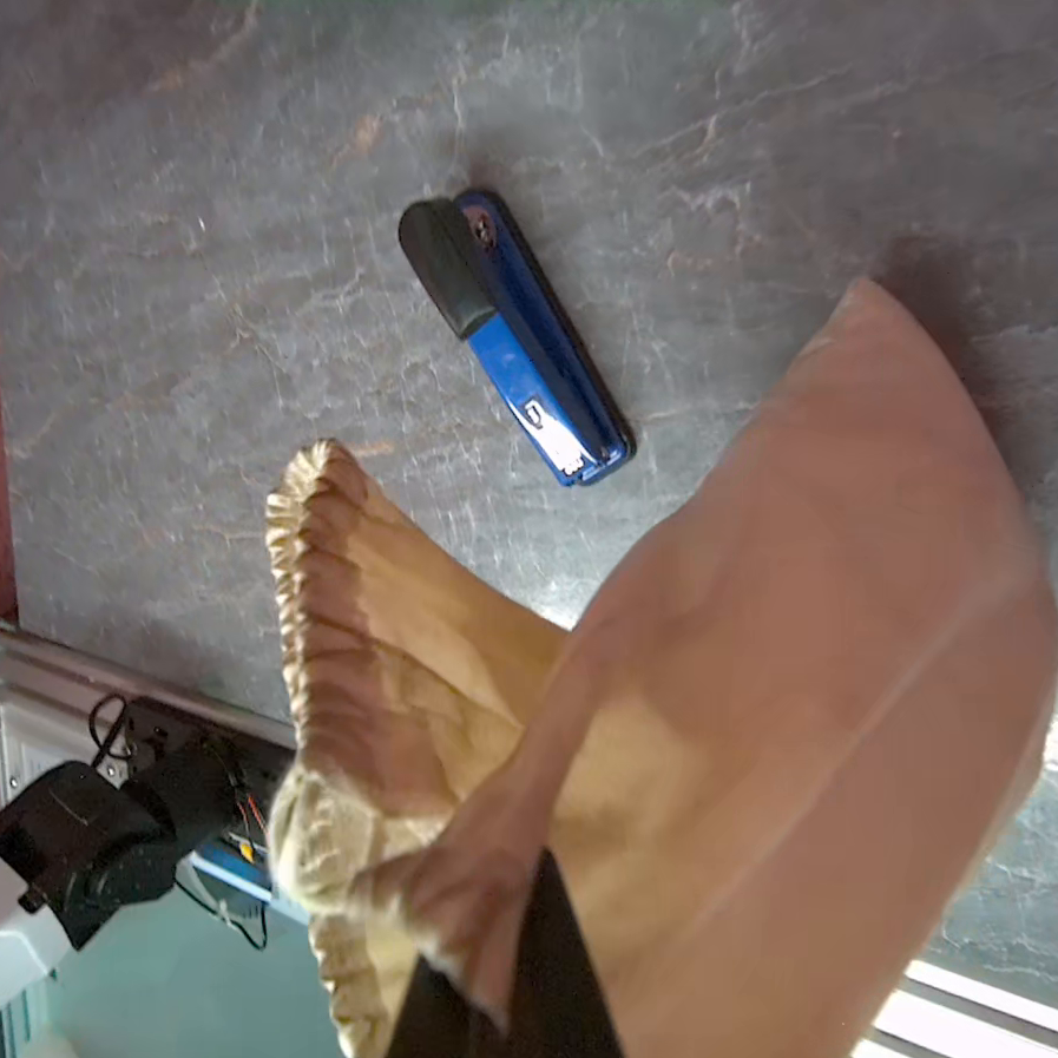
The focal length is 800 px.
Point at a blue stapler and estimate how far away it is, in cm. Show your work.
Position in the image: (471, 258)
Edges: (438, 199), (599, 478)
Size in pixels = sqrt((599 - 438)**2 + (478 - 199)**2) = 322 px
True size ~ 14.4 cm
Depth = focal length * true size / size in pixels = 800 * 14.4 / 322 = 35.8 cm
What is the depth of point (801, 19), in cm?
33.6
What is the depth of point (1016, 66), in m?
0.302
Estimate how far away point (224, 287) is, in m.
0.522
